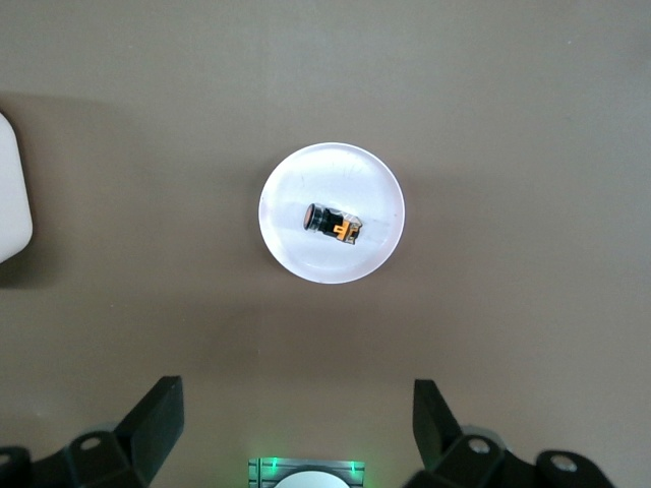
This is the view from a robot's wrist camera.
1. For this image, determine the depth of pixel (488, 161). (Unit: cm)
49.8 centimeters
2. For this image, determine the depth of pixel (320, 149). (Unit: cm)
48.4 centimeters
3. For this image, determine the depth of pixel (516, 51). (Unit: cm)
45.6 centimeters
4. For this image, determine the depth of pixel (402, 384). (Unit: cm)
60.9 centimeters
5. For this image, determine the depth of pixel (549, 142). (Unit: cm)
49.0 centimeters
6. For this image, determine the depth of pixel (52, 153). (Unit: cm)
49.3 centimeters
